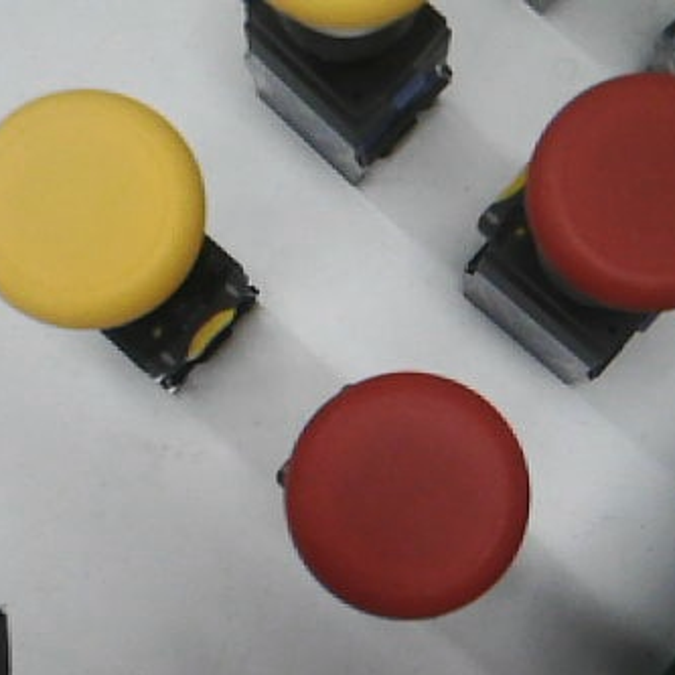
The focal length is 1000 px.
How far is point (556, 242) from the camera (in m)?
0.158
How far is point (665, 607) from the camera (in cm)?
22.7
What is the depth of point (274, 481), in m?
0.229
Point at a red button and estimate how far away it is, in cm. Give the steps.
Pixel: (404, 475)
Opposite edges: (406, 373), (406, 617)
Span in pixels = 617 - 373 = 244 px
Actual span ≈ 3.8 cm
Distance = focal length × actual span / span in pixels = 1000 × 3.8 / 244 = 15.6 cm
